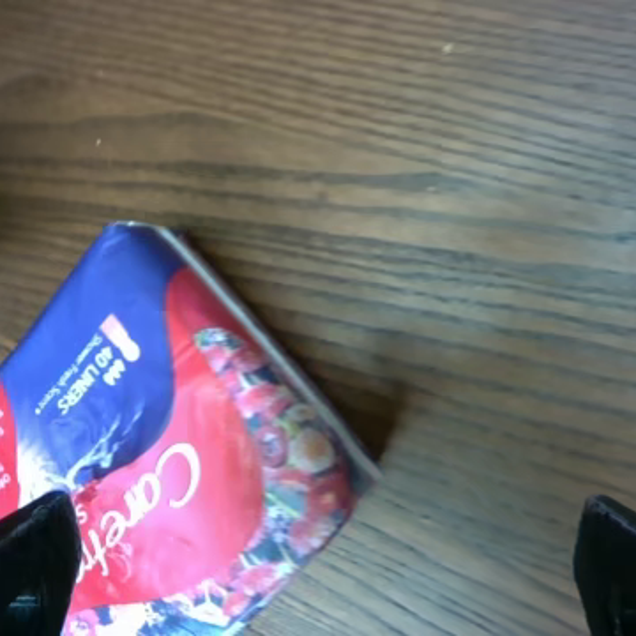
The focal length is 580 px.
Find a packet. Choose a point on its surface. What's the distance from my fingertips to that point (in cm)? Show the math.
Where the fingertips would meet: pixel (322, 526), depth ≈ 9.5 cm
Packet: pixel (149, 412), depth ≈ 17.3 cm
Ahead = object depth − fingertip depth = 17.3 − 9.5 = 7.8 cm
Right of the fingertips ≈ -5.2 cm
Down from the fingertips ≈ -0.6 cm
Straight-line distance = √(ahead² + right² + down²) = √(7.8² + (-5.2)² + (-0.6)²) = 9.4 cm
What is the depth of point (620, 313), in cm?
18.2
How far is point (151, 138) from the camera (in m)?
0.235
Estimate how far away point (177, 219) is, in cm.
23.3
